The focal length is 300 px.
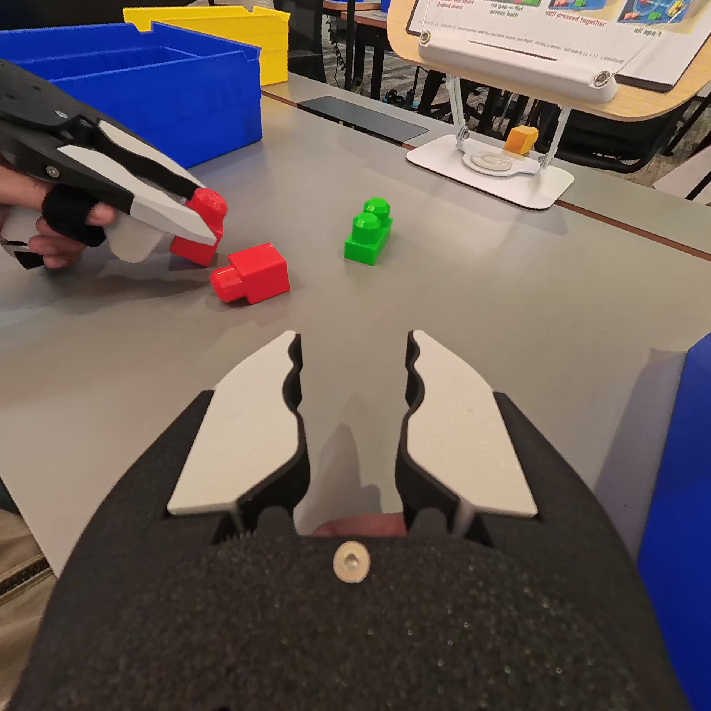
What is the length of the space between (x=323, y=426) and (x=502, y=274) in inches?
9.56

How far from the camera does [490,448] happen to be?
0.241 ft

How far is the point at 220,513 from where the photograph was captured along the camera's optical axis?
0.198 feet

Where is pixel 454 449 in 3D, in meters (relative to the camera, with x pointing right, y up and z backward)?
(0.024, -0.023, -0.073)

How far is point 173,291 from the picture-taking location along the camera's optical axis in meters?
0.258

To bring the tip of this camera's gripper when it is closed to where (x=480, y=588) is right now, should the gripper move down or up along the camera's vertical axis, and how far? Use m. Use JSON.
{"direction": "down", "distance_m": 0.046}

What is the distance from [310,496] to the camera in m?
0.169

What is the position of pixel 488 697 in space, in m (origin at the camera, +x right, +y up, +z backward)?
(0.016, -0.042, -0.037)

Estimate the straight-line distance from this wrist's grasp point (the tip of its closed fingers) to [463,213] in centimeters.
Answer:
31.7

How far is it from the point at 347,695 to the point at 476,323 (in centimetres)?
25.8

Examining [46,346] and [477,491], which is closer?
[477,491]

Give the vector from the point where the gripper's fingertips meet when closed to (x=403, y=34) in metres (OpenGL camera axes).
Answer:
(0.058, 0.381, -0.219)

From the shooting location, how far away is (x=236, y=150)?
44.0cm

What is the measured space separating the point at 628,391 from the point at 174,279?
38.4cm

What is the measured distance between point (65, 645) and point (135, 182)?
246 mm

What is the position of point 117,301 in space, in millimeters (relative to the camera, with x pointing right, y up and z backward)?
(-196, 44, -246)

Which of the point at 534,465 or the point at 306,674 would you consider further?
the point at 534,465

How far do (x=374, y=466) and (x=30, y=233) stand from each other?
0.298m

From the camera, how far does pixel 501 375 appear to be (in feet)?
0.752

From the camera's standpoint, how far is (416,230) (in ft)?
1.131

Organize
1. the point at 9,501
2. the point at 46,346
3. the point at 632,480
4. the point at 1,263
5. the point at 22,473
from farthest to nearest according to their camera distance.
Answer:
the point at 1,263 → the point at 9,501 → the point at 46,346 → the point at 632,480 → the point at 22,473

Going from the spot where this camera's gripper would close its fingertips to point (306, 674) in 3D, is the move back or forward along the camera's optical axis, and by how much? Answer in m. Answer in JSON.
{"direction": "back", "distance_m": 0.105}

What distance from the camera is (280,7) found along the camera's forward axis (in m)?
1.150

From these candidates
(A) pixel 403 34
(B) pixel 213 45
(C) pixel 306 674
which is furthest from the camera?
(B) pixel 213 45

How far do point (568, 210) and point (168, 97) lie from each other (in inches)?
19.91

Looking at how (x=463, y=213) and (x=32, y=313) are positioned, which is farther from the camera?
(x=463, y=213)

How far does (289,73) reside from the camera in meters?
0.721
